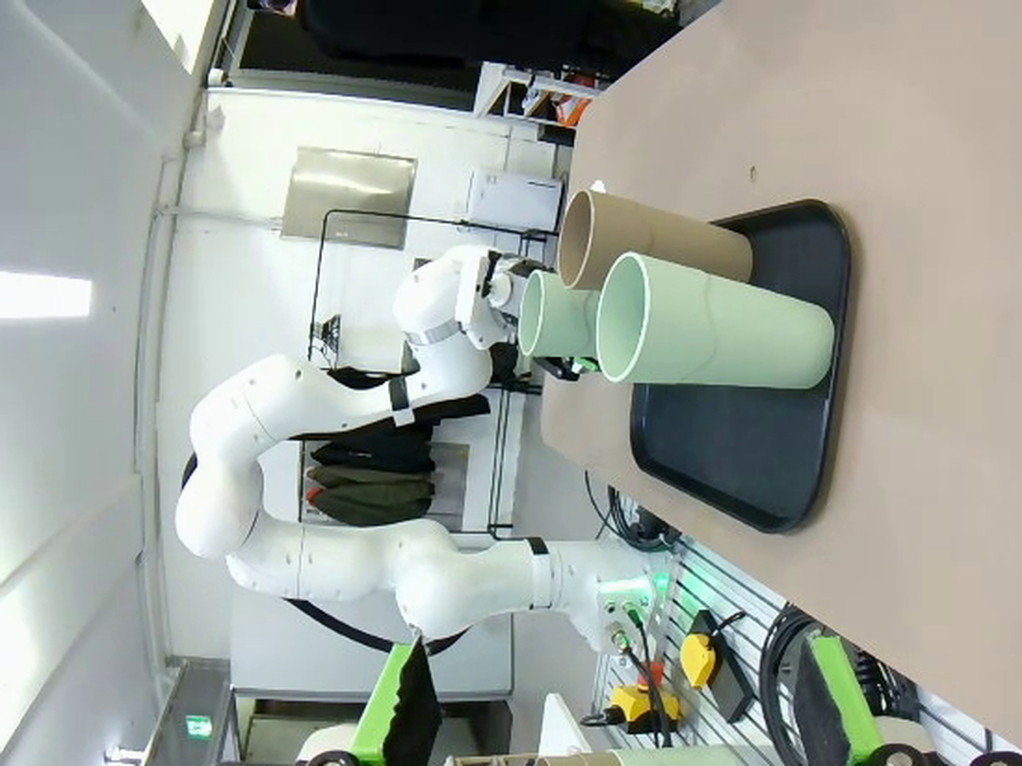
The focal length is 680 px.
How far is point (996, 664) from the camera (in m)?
0.323
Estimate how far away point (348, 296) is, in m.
3.874
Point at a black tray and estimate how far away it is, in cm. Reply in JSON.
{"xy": [746, 450], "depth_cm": 57.7}
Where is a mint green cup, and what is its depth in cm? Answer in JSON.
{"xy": [675, 324], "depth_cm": 40.9}
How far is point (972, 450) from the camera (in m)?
0.354
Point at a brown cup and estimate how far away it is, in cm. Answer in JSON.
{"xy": [604, 227], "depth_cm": 50.8}
